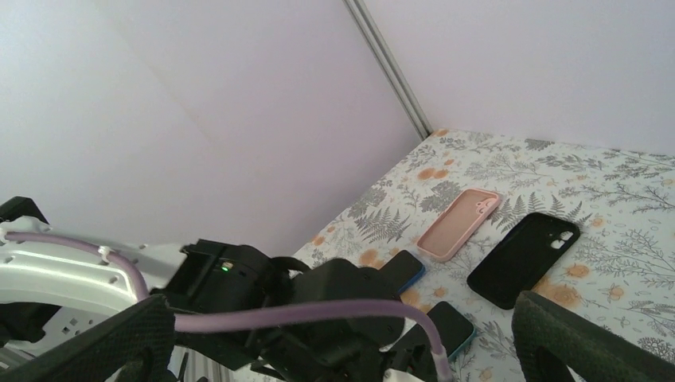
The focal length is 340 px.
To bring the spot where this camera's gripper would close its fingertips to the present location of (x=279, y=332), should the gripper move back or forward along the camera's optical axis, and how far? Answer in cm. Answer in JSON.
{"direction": "forward", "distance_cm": 14.7}

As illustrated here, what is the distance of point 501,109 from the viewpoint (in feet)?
2.17

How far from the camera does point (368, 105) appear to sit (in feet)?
2.83

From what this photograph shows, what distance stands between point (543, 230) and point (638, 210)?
10.8 cm

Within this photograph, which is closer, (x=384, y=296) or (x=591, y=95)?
(x=384, y=296)

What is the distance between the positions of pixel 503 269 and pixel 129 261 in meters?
0.44

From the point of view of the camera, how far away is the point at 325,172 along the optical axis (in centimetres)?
86.5

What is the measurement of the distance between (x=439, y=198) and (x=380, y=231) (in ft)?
0.44

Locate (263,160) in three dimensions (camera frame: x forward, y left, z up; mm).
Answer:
(796, 177, 78)

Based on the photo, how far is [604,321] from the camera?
35.5cm

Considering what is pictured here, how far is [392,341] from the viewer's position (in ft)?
0.75

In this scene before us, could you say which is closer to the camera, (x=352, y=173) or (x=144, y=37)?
(x=144, y=37)

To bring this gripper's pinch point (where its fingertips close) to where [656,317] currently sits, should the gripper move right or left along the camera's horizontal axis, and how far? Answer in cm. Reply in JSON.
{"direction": "right", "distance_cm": 31.0}

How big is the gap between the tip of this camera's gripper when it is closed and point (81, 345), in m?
0.06

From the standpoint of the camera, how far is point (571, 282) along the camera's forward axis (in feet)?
1.33

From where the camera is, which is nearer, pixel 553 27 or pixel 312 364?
pixel 312 364

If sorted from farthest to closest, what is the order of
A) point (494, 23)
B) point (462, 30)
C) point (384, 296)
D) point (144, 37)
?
point (144, 37)
point (462, 30)
point (494, 23)
point (384, 296)

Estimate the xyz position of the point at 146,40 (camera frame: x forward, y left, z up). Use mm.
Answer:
(650, 369, 296)

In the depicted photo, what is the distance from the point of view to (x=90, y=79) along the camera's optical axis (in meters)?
0.63

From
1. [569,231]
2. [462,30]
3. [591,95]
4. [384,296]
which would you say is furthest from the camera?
[462,30]

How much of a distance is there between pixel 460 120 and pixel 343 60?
1.018 ft

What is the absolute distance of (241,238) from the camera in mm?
825

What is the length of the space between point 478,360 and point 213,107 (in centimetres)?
66.2

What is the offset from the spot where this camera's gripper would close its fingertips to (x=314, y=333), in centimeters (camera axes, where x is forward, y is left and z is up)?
(14.6, 2.0, -6.5)

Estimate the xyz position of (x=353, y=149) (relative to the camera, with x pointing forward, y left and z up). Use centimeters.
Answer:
(87.7, -3.6, 11.5)

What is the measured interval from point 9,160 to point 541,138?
38.44 inches

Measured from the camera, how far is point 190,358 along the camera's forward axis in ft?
2.34
